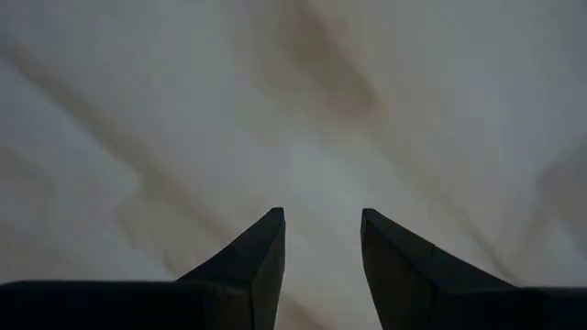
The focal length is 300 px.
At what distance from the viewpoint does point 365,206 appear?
190 mm

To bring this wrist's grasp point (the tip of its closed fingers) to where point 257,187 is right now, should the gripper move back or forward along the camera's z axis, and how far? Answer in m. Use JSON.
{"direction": "forward", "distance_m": 0.077}

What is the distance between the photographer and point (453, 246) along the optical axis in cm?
20.0

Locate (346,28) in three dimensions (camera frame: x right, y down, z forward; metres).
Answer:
(0.026, -0.070, 0.152)

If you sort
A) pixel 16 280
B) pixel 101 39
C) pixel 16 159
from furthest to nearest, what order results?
pixel 16 280, pixel 16 159, pixel 101 39

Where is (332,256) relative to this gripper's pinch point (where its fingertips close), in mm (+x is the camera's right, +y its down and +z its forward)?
(15, 43, 95)

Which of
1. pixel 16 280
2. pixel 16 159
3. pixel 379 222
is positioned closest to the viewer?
pixel 379 222

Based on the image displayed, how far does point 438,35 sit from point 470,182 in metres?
0.09

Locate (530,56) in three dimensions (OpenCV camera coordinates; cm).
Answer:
(12.4, -5.8, 15.5)

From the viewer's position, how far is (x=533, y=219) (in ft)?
0.63

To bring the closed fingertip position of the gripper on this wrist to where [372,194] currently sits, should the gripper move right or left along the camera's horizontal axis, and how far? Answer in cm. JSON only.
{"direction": "right", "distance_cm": 3.8}

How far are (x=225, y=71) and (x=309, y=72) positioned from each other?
4.5 cm

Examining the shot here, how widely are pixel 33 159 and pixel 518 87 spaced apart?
11.24 inches

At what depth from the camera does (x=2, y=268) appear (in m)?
0.21

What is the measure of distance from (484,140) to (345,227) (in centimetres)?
9.8

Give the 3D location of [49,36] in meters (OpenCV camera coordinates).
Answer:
(-0.129, -0.068, 0.155)

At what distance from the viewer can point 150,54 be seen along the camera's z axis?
0.16 m

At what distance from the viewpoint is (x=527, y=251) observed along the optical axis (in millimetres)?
201

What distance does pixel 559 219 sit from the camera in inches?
7.52

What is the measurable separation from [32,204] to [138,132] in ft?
0.31

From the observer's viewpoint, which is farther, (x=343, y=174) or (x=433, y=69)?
(x=343, y=174)

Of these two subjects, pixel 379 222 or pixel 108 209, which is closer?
pixel 379 222

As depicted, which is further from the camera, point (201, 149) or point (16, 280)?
point (16, 280)

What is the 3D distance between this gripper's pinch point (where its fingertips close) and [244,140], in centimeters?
8.4

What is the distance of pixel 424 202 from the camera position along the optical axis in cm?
18.8

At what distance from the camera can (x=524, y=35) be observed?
151 millimetres

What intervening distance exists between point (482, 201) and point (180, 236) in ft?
0.65
